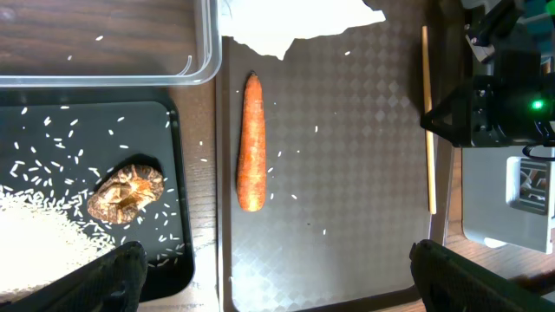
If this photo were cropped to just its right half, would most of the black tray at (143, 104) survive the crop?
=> No
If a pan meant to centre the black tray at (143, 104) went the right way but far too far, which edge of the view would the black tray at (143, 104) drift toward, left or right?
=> Right
